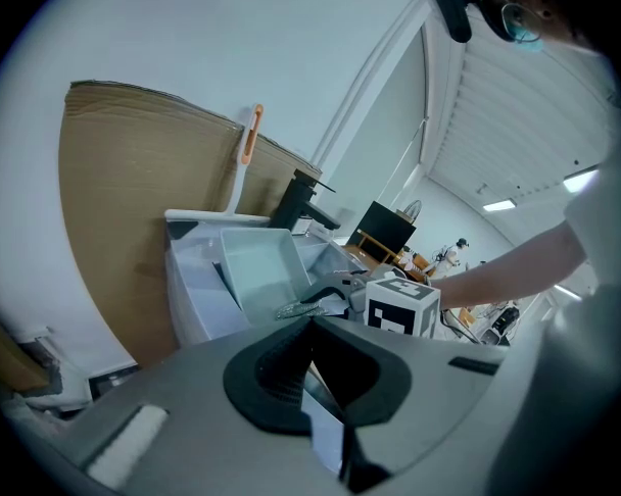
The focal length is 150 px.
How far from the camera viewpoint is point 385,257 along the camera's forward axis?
1.141 metres

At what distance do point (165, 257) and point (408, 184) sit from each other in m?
4.349

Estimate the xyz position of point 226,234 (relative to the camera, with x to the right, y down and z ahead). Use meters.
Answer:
(-0.129, -0.020, 0.218)

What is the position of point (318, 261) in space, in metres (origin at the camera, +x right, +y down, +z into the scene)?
(0.029, 0.052, 0.578)

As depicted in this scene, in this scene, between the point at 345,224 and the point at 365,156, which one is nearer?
the point at 365,156

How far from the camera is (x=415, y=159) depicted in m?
2.549

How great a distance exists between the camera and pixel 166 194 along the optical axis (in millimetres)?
211

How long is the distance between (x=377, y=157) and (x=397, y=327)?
1542 mm

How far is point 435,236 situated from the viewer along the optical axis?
12.100 feet

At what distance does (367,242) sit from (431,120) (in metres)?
2.267

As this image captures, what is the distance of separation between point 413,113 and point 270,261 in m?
2.150

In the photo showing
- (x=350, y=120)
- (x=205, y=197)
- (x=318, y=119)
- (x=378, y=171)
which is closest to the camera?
(x=205, y=197)

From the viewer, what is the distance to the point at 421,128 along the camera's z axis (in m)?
1.679

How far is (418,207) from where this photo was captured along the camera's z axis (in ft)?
6.039

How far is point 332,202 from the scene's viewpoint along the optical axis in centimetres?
116.2

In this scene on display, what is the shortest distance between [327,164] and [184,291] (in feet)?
1.753

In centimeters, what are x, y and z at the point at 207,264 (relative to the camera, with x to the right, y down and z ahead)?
(-15.4, 2.7, 20.7)

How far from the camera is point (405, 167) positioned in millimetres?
2332

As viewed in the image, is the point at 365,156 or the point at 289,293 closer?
the point at 289,293

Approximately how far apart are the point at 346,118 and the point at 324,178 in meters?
0.221

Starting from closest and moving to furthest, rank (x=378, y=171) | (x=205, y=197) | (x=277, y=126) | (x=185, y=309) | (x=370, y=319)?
(x=370, y=319), (x=185, y=309), (x=205, y=197), (x=277, y=126), (x=378, y=171)

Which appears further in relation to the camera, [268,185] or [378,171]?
[378,171]

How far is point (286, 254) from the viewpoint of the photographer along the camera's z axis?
332 millimetres
